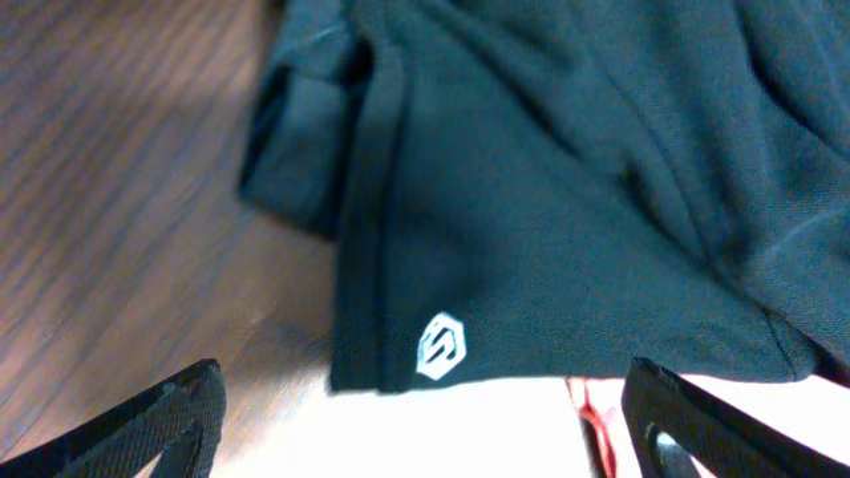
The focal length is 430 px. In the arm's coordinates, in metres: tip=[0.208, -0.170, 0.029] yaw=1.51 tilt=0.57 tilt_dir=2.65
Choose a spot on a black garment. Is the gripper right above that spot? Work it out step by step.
Black garment: at (565, 161)
Where the gripper would land: (389, 362)
Gap right in the picture ≈ 0.056 m
Gap up in the picture ≈ 0.065 m
Picture right, in the arm's axes = (cos(yaw), sin(yaw)) = (cos(1.51), sin(1.51)) = (0.061, 0.998)
Picture up, in the arm's axes = (-sin(yaw), cos(yaw)) = (-0.998, 0.061)
Move = gap right × picture right + gap up × picture up = 0.056 × (0.061, 0.998) + 0.065 × (-0.998, 0.061) = (-0.061, 0.060) m
Target = tip + move = (0.208, -0.170) + (-0.061, 0.060) = (0.147, -0.110) m
Distance to move = √((-0.061)² + 0.060²) = 0.086 m
Lined up (within 0.02 m)? 0.086 ≥ 0.02, so no
